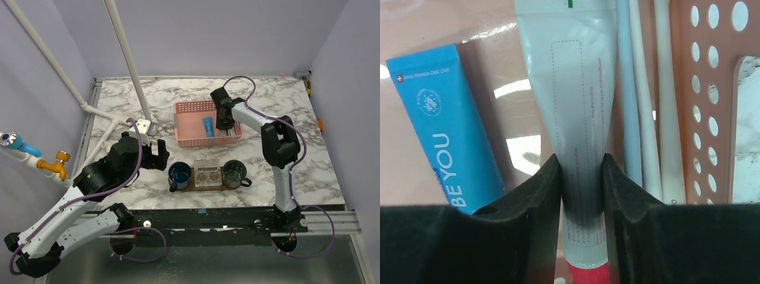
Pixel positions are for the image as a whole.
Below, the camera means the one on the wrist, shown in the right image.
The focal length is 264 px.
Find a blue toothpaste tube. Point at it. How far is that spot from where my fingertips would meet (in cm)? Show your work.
Where the fingertips would meet: pixel (584, 160), depth ≈ 14.9 cm
Blue toothpaste tube: pixel (445, 130), depth ≈ 12.8 cm
Forward = object depth − fingertip depth = 12.8 − 14.9 = -2.1 cm
Right of the fingertips ≈ -6.7 cm
Down from the fingertips ≈ -1.7 cm
Total distance = √(forward² + right² + down²) = √((-2.1)² + (-6.7)² + (-1.7)²) = 7.2 cm
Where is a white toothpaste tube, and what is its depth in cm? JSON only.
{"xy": [579, 83], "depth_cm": 12.0}
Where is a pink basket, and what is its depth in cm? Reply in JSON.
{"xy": [713, 97], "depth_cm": 10.5}
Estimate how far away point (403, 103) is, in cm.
12.9
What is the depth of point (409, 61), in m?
0.122
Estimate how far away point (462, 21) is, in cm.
12.6
